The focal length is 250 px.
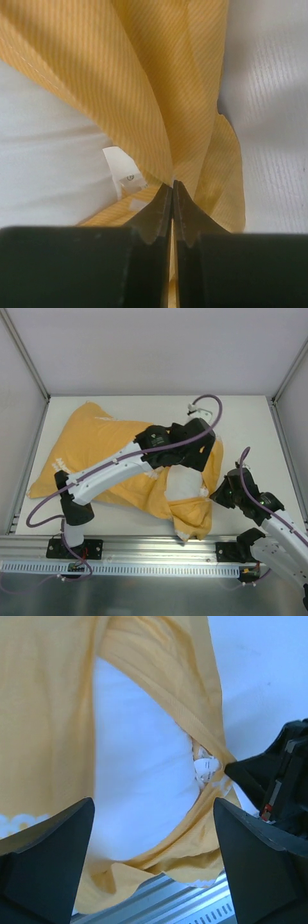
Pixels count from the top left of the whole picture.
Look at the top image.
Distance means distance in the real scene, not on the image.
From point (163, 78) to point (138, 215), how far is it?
0.13 metres

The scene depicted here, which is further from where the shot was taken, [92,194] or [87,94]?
[92,194]

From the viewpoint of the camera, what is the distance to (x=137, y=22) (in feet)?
0.62

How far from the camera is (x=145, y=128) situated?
0.569 ft

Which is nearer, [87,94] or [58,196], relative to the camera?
[87,94]

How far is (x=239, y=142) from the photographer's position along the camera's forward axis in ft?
0.66

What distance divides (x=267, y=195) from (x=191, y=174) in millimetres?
72

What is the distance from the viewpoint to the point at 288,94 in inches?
6.75

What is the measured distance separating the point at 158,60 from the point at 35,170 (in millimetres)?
160

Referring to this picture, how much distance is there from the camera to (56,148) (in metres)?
0.24

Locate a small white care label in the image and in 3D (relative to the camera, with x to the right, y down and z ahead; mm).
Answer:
(125, 169), at (-26, 14, 238)

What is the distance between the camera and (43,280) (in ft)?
0.10

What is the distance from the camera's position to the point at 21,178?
0.842 ft

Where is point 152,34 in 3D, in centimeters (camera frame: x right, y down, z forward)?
(-0.1, -9.1, 19.0)

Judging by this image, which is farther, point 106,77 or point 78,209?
point 78,209

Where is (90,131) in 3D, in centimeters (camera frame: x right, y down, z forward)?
(-5.8, -2.1, 23.6)

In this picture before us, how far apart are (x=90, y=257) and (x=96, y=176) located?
222mm

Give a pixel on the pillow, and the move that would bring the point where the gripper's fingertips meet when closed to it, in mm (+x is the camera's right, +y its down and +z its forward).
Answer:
(26, 147), offset (-132, -24, 98)

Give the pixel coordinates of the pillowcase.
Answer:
(161,84)

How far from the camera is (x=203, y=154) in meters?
0.19
